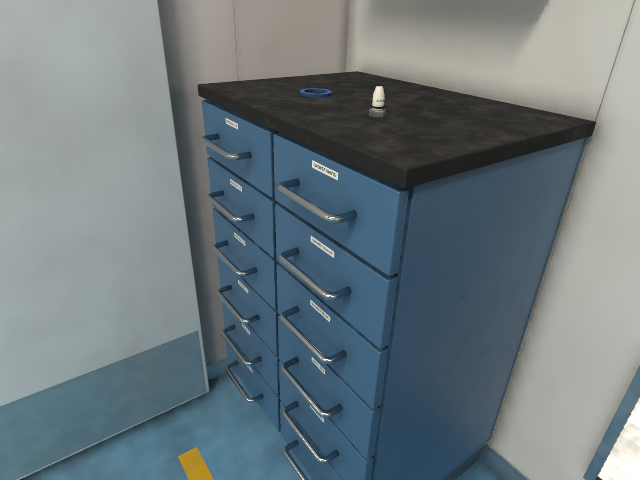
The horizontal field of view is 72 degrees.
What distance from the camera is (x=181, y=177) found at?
41.15 inches

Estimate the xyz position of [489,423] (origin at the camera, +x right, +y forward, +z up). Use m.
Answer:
(0.401, 1.044, -0.434)

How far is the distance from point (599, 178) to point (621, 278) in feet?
0.579

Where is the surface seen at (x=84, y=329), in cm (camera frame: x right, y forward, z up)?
(-53.3, 99.9, -20.2)

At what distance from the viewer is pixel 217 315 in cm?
128.1

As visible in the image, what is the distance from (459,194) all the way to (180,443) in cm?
100.5

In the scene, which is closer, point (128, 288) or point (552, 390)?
point (552, 390)

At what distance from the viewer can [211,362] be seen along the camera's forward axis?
52.85 inches

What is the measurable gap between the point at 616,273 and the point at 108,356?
1.087 meters

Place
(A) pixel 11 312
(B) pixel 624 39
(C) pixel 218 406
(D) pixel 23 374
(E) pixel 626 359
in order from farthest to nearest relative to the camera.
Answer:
(C) pixel 218 406 → (D) pixel 23 374 → (A) pixel 11 312 → (E) pixel 626 359 → (B) pixel 624 39

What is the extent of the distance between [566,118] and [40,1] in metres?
0.886

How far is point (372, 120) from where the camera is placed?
0.685 metres

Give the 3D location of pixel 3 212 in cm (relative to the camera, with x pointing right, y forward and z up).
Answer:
(-58.3, 81.2, 5.1)

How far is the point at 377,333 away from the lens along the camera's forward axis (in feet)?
2.055

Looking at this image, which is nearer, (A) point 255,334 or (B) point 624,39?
(B) point 624,39

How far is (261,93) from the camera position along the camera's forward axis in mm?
851

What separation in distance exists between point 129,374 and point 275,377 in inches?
15.72

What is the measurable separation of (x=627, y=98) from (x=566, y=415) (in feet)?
2.065

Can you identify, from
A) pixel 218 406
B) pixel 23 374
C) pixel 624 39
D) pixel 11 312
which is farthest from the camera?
pixel 218 406

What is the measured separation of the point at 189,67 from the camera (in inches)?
37.56

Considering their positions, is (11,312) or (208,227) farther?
(208,227)

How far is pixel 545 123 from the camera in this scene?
2.288 ft

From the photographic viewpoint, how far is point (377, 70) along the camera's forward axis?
1.098 metres
